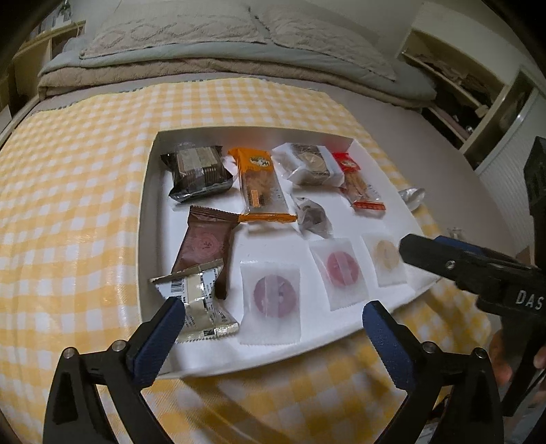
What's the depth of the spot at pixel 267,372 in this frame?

0.176 m

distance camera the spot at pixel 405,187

0.416 m

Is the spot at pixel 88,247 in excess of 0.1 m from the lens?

yes

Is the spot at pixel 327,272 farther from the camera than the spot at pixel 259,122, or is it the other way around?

the spot at pixel 259,122

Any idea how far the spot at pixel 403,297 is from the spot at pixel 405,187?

0.269 m

